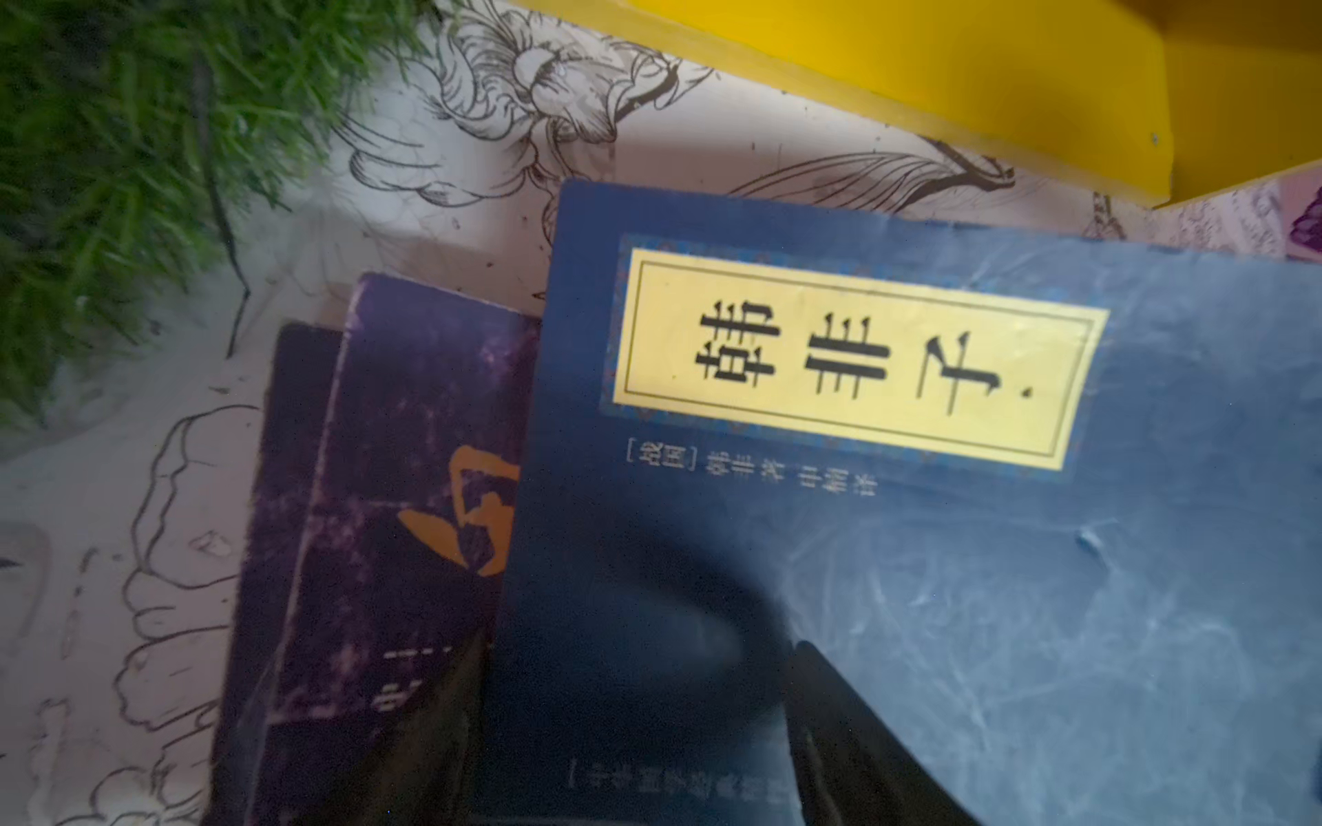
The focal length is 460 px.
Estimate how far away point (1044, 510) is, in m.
0.087
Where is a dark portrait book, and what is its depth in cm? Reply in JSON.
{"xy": [952, 451], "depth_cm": 8.7}
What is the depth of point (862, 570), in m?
0.088
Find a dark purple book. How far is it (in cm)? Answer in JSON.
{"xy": [410, 514], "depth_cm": 8.3}
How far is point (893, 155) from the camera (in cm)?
21.0
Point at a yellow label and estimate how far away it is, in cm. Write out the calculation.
Pixel: (929, 368)
Edge pixels: (622, 329), (1081, 389)
Size in the image = √((1081 − 622)² + (389 − 329)²) = 463 px
Real size ≈ 8.6 cm
Depth = focal length × real size / size in the image = 460 × 8.6 / 463 = 8.5 cm
